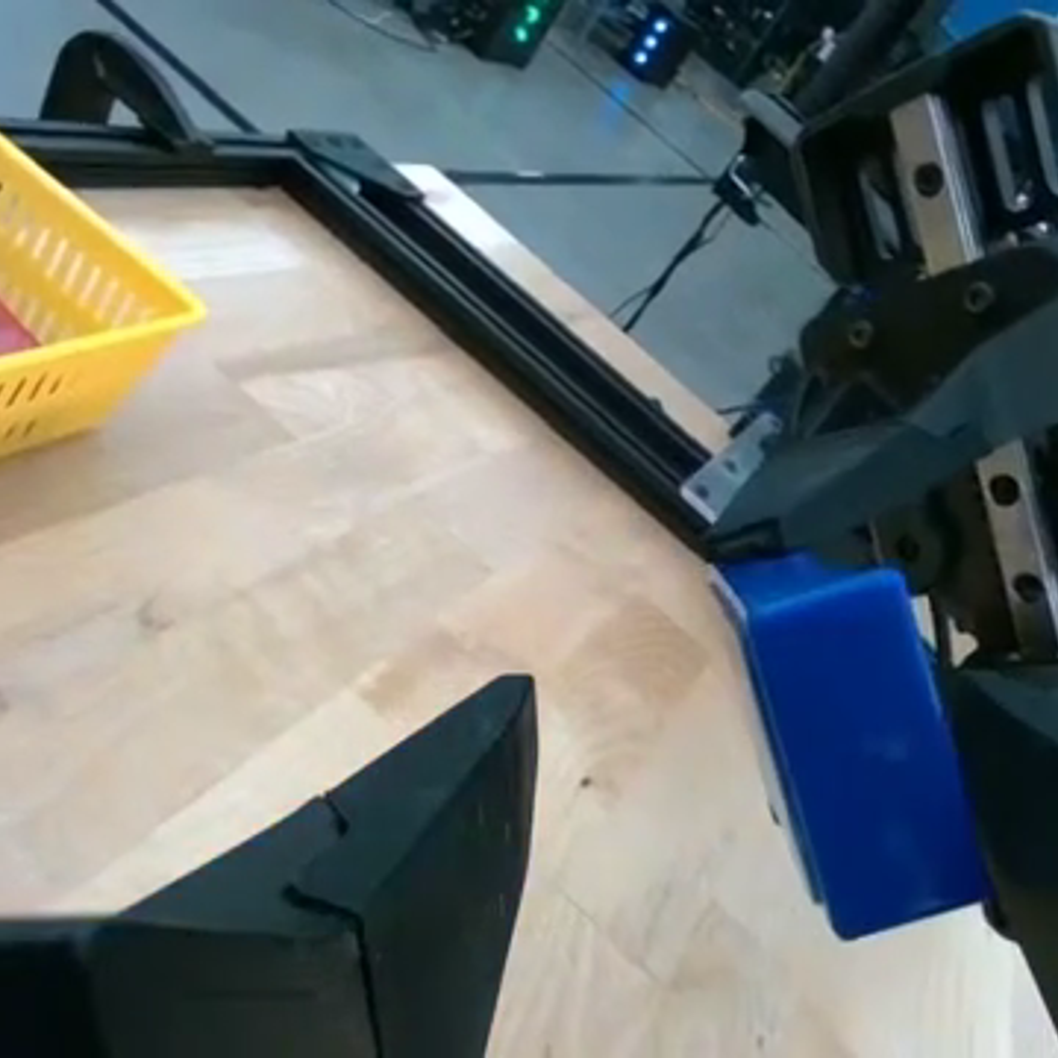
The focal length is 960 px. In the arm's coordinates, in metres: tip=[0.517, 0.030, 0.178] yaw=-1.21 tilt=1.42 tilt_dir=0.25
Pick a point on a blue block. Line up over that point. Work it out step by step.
Blue block: at (871, 809)
Going straight down, the gripper lands at: (742, 705)
Offset right in the picture ≈ 0.008 m
Offset up in the picture ≈ -0.019 m
Picture right, in the arm's axes = (cos(yaw), sin(yaw)) = (cos(-1.21), sin(-1.21)) = (0.353, -0.936)
Picture up, in the arm's axes = (-sin(yaw), cos(yaw)) = (0.936, 0.353)
Move = offset right * picture right + offset up * picture up = 0.008 * (0.353, -0.936) + (-0.019) * (0.936, 0.353) = (-0.015, -0.014) m
Target = tip + move = (0.517, 0.030) + (-0.015, -0.014) = (0.502, 0.016) m
Length of the move = sqrt((-0.015)^2 + (-0.014)^2) = 0.021 m
Lined up to begin with (within 0.02 m)? 0.021 >= 0.02, so no
